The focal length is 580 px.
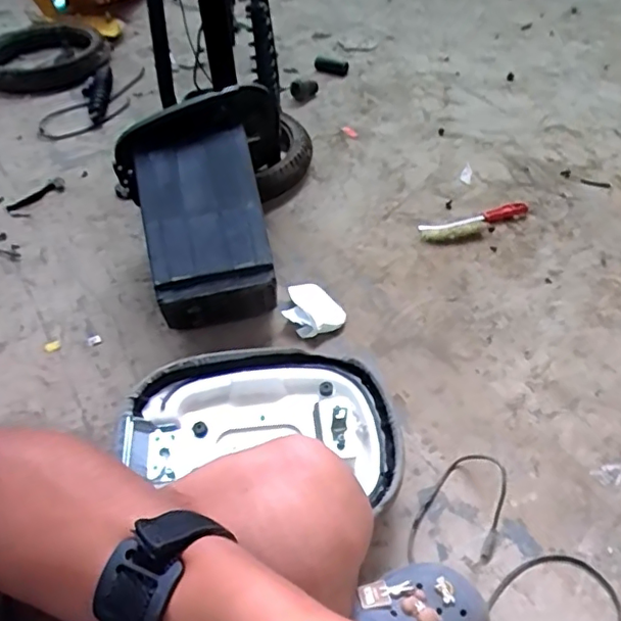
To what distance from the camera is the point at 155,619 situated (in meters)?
0.235

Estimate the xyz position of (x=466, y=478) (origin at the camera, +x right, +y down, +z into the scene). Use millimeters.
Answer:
(211, 228, 787)

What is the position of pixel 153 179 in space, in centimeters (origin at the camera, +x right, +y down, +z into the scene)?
(-23.8, -19.9, 88.1)

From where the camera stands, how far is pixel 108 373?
36.02 inches

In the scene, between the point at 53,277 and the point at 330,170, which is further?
the point at 330,170

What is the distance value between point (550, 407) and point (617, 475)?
12.4 cm

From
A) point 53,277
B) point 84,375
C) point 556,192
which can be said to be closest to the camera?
point 84,375

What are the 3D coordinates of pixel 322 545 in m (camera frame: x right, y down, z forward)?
(0.006, 0.123, 0.303)

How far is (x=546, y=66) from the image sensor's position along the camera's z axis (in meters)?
1.508

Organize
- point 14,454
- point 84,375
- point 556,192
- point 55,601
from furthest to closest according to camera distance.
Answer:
point 556,192 > point 84,375 > point 14,454 > point 55,601

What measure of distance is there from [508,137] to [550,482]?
81.8 centimetres

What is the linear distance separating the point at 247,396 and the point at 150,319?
268 millimetres

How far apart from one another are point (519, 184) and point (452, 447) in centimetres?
64.8

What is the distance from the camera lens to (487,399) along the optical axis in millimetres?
869

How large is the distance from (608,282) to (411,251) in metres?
0.347

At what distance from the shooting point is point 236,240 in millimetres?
863

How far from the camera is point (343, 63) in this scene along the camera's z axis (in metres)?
1.543

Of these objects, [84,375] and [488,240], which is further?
[488,240]

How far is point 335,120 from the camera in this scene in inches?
53.25

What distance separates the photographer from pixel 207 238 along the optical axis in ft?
2.801

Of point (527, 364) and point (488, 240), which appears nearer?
point (527, 364)

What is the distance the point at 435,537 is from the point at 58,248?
2.640 feet

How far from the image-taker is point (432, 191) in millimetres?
1195
